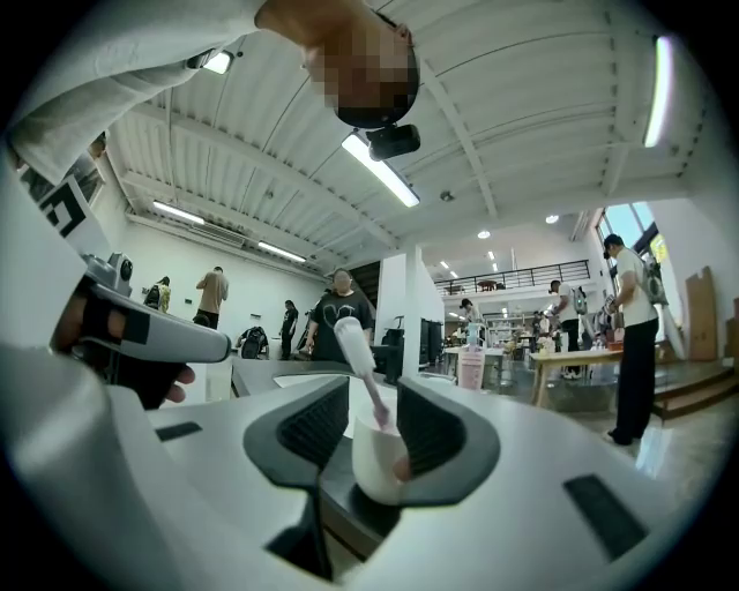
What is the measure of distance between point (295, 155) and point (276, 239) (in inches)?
76.89

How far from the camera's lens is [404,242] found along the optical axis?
9.869 feet

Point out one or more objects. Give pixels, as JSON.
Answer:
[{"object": "cup", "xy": [375, 461]}, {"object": "toothbrush", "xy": [358, 360]}]

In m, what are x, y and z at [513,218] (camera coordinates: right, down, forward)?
(2.021, -1.048, 1.953)

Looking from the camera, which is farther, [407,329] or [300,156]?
[407,329]

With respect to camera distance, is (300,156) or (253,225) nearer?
(300,156)

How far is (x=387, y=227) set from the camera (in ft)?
9.952

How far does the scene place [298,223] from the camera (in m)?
2.884

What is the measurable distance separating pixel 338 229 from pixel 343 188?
103.9cm

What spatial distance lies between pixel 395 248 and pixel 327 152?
192.7cm

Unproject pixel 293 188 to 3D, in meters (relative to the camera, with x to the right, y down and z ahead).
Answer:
(-1.054, -1.432, 2.080)

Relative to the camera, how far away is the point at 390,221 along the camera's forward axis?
282.1 centimetres

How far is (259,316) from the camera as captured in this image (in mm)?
3458

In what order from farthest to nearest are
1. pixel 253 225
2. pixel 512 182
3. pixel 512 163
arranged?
1. pixel 253 225
2. pixel 512 182
3. pixel 512 163

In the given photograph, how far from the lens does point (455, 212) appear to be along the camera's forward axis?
2.497 m

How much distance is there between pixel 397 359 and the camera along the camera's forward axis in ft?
1.891

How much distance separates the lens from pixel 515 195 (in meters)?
1.881

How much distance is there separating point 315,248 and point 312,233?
51.6cm
